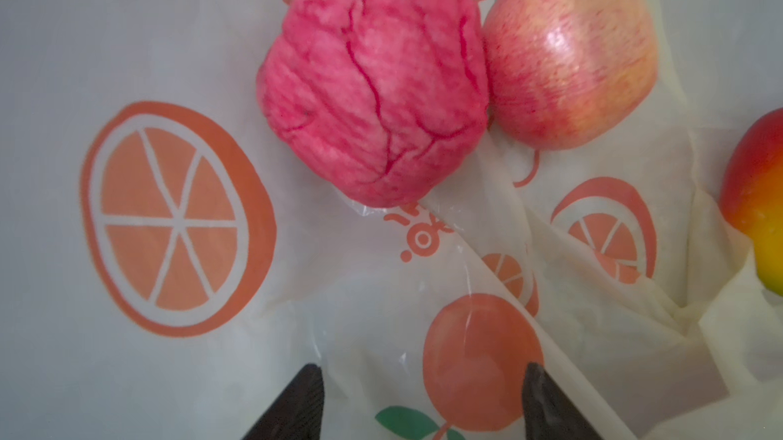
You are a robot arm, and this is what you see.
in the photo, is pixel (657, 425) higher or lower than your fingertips In the photo, pixel (657, 425) appears lower than the fingertips.
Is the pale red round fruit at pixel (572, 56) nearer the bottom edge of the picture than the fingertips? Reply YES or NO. NO.
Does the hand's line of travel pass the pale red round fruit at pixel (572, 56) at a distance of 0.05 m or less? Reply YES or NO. NO
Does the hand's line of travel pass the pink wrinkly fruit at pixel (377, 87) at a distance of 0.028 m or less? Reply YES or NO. NO
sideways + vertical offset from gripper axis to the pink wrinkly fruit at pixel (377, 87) It's 0.012 m left and 0.068 m up in the gripper's frame.
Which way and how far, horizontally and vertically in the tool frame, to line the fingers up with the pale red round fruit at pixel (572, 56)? Shift 0.051 m right and 0.073 m up.
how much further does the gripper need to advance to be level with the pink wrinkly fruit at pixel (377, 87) Roughly 0.032 m.
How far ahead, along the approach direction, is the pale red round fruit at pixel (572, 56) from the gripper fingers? 0.058 m along the approach axis.
